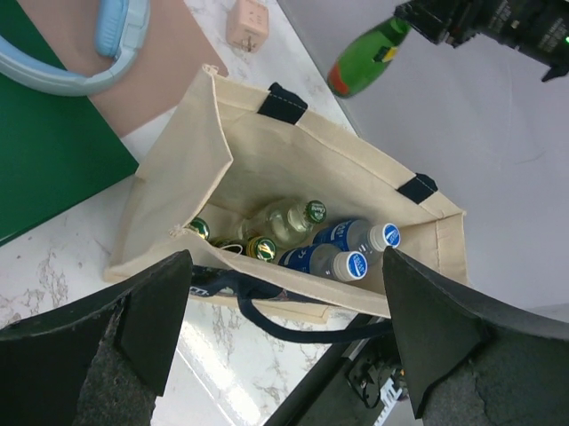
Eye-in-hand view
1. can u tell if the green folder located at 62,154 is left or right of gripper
Left
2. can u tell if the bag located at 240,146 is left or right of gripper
Left
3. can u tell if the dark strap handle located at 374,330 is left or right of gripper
Right
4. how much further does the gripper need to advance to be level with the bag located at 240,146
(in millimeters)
Around 203 mm
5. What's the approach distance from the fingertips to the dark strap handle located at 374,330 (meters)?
Around 0.066 m
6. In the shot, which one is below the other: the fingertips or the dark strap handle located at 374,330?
The dark strap handle located at 374,330
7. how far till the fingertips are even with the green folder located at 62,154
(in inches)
Around 8.8 in
